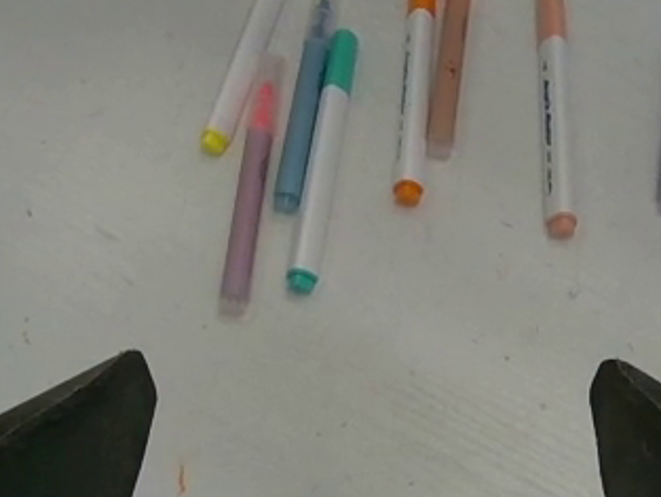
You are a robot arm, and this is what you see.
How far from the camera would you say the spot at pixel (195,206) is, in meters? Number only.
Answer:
0.364
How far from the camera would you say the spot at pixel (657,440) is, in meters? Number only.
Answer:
0.109
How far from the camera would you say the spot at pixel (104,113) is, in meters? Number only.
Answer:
0.386
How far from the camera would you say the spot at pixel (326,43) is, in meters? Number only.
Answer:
0.379
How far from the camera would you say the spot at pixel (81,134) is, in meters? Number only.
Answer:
0.384
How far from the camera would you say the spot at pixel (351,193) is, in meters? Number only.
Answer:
0.358
